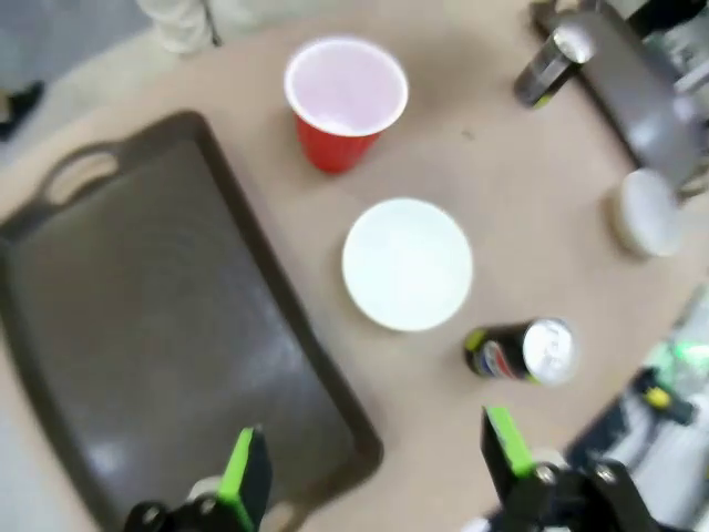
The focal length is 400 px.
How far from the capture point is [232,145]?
0.380 m

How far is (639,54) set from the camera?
0.538 m

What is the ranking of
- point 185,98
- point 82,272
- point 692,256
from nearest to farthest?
point 82,272 → point 185,98 → point 692,256

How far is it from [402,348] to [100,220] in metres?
0.322

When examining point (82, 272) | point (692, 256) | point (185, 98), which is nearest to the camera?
point (82, 272)

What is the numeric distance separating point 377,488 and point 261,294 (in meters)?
0.211

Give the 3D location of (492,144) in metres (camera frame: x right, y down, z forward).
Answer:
(0.159, -0.147, 0.430)

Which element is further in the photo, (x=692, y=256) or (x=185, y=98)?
(x=692, y=256)

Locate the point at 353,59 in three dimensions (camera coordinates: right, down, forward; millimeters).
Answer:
(0, -188, 321)

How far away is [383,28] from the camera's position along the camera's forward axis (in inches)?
17.36

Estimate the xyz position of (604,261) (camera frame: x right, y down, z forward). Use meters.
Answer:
(0.306, -0.014, 0.426)

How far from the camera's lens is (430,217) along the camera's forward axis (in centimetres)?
34.5

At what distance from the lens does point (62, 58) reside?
1.117 m

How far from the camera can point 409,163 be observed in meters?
0.406

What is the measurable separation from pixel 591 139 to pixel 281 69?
0.411 m

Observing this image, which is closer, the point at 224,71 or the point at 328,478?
the point at 328,478

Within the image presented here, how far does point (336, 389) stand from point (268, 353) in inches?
2.67

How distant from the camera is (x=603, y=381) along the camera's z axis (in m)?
0.395

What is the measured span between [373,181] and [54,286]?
34.3 cm

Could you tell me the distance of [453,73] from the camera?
44.3cm

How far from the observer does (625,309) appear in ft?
1.372

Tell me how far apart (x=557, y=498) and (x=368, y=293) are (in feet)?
0.816

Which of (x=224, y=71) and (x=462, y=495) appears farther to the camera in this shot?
(x=224, y=71)
